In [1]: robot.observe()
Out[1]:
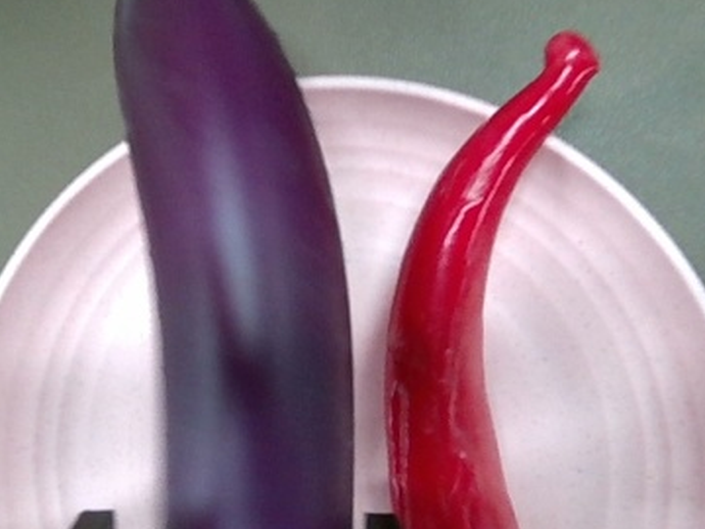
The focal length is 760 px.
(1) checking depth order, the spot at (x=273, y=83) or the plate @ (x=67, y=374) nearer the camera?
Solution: The spot at (x=273, y=83).
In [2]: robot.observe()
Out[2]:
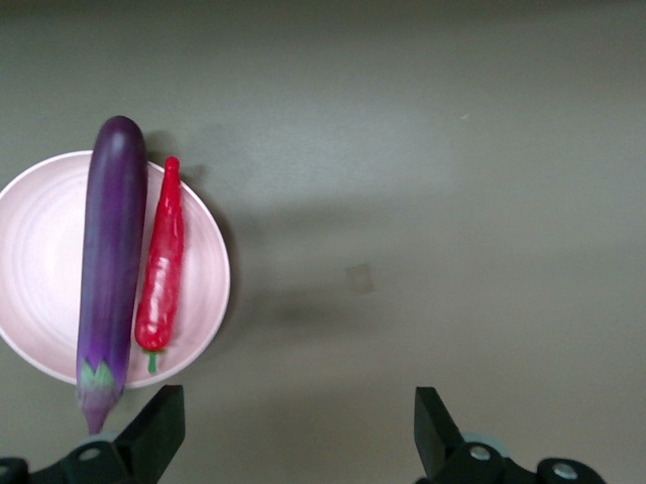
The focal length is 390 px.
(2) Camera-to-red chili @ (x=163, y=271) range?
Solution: 31.6 centimeters.
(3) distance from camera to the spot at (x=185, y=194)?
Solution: 31.8 centimeters.
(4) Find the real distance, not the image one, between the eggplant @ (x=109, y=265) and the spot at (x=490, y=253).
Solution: 32.4 centimeters.
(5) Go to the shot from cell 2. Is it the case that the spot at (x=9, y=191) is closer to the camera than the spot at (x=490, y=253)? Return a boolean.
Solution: True
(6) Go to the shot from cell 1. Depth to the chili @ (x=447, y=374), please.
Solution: 19.6 centimeters.
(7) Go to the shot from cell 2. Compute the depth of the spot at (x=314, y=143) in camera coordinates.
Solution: 34.0 centimeters.
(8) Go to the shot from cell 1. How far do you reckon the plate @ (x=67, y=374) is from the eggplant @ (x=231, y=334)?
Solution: 8.3 centimeters.
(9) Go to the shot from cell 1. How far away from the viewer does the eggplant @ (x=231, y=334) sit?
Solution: 14.4 centimeters.
